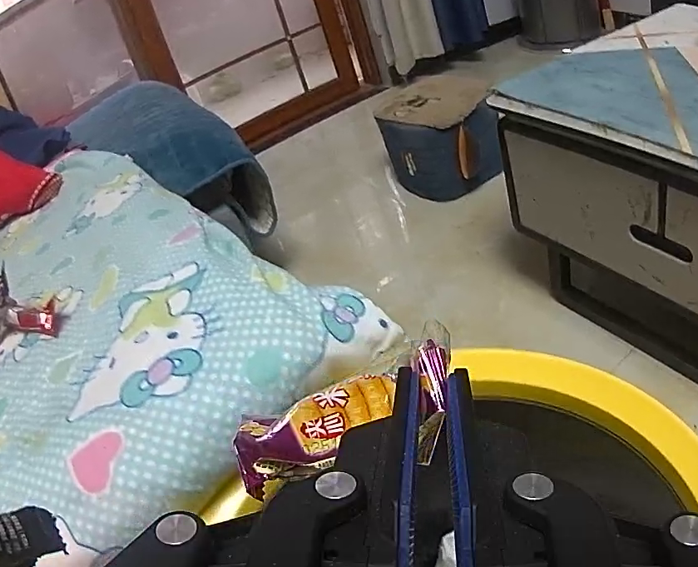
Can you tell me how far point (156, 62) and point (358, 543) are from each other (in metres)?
2.014

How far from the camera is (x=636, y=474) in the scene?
21.9 centimetres

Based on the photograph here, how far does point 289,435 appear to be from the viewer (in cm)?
14.7

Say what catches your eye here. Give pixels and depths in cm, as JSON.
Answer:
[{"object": "small blue stool", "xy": [437, 138], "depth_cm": 120.6}, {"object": "yellow-rimmed trash bin", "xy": [653, 421], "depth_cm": 20.8}, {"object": "Hello Kitty blanket", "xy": [146, 380], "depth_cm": 25.9}]

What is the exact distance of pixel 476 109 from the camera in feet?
3.943

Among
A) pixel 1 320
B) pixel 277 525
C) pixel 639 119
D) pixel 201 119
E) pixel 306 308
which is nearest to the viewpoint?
pixel 277 525

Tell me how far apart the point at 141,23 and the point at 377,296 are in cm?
139.6

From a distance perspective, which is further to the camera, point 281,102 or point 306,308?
point 281,102

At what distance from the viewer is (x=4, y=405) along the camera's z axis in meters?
0.296

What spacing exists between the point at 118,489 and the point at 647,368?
0.829 m

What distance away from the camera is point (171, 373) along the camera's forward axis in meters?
0.258

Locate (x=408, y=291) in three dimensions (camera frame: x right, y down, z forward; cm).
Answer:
(13.2, 1.8, 112.5)

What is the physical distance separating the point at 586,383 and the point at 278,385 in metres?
0.158

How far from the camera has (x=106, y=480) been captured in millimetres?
220

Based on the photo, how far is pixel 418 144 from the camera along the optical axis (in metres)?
1.247

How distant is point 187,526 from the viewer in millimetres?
72

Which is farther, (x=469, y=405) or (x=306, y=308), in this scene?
(x=306, y=308)

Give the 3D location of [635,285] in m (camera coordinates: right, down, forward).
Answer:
(0.440, 0.006, 0.703)
